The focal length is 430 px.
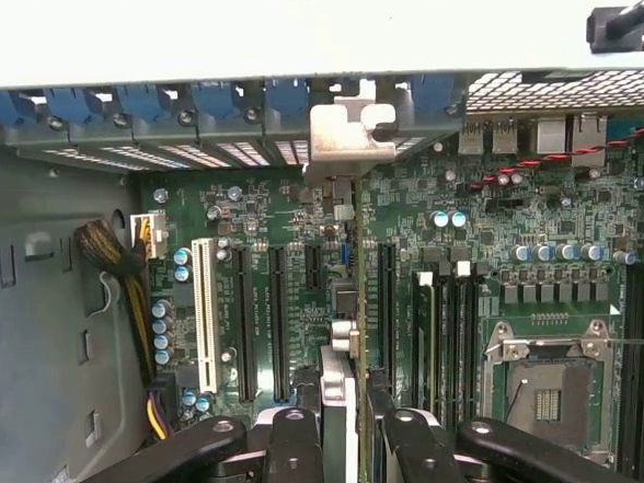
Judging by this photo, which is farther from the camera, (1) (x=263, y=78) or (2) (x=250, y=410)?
(2) (x=250, y=410)

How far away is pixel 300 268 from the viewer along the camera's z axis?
0.807 ft

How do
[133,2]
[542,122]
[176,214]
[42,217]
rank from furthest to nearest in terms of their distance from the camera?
[176,214]
[542,122]
[42,217]
[133,2]

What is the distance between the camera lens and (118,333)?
22.1 cm

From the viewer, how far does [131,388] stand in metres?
0.233

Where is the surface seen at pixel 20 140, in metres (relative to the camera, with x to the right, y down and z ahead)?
(-0.094, -0.031, 0.131)

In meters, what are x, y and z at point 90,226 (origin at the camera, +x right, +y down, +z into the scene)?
(-0.098, -0.006, 0.179)

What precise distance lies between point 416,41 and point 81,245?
150mm

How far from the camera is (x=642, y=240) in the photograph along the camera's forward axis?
0.247 metres

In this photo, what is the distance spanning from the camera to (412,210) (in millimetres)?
244

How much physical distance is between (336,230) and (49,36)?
17.2 cm

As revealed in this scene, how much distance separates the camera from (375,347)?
0.813 ft

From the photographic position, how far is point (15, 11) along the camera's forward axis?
0.088 m

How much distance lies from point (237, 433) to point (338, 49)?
87 mm

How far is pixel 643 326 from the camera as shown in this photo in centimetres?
25.0

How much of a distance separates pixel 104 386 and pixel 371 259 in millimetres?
152

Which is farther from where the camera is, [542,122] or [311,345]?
[311,345]

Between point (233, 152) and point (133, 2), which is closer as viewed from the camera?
point (133, 2)

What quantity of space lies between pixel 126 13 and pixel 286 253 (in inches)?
6.51

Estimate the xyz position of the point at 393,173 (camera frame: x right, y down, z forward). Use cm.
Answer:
(4.0, -3.8, 24.3)

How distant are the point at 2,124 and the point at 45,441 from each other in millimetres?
116

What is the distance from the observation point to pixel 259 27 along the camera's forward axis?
0.090 metres

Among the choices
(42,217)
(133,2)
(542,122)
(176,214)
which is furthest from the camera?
(176,214)
